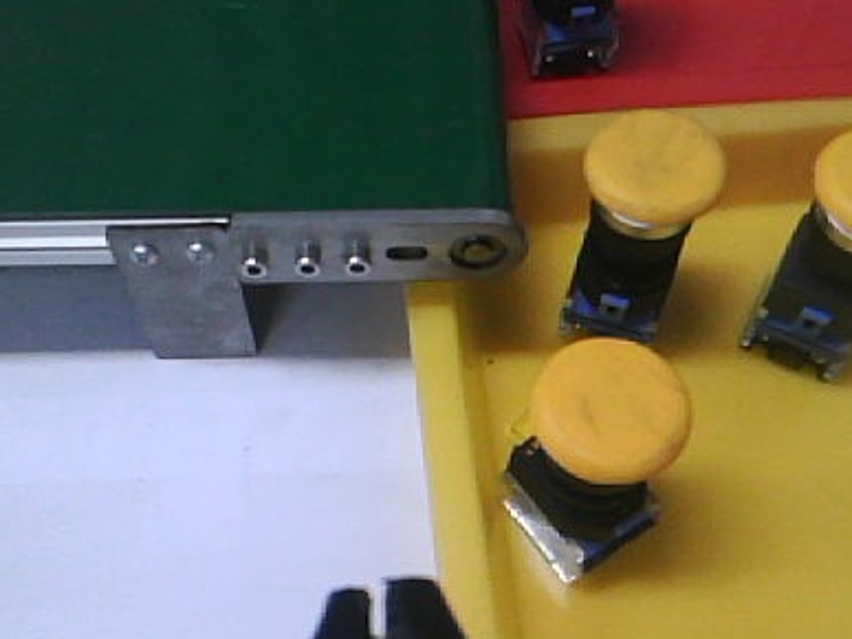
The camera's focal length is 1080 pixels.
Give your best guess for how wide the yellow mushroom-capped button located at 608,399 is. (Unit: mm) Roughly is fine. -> 37 mm
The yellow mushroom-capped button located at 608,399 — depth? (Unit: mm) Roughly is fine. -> 255 mm
